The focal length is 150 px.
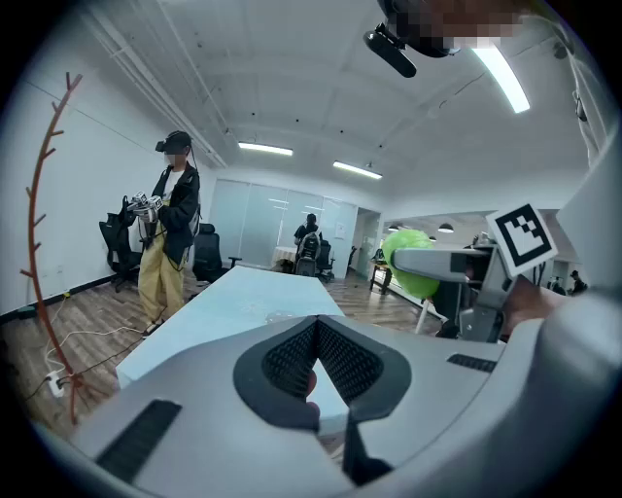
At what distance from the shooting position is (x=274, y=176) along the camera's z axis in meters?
3.75

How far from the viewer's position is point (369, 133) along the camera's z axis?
108.30 inches

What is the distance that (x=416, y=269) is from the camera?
0.13 meters

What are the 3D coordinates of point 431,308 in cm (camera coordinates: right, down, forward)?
(257.1, 134.9, 254.1)

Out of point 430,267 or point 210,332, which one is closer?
point 430,267

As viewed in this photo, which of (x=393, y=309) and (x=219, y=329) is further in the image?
(x=393, y=309)

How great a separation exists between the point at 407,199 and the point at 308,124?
3.25 meters

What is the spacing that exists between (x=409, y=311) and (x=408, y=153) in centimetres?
373.6

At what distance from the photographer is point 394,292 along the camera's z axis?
371.7 centimetres

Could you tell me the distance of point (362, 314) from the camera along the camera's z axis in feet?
7.27

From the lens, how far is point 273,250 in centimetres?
393.0

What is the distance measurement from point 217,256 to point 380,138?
414.0cm

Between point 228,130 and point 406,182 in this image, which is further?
point 406,182

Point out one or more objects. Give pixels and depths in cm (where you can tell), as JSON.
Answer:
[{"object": "person", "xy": [167, 232]}, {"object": "cabbage", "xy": [417, 283], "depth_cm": 14.5}, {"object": "table", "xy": [243, 302], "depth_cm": 68.9}]

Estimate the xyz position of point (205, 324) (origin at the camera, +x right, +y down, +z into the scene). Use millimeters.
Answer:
(-410, 297, 449)

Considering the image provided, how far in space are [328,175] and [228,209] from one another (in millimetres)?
2985

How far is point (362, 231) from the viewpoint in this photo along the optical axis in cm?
515.5

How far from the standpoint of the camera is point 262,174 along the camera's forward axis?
144.85 inches
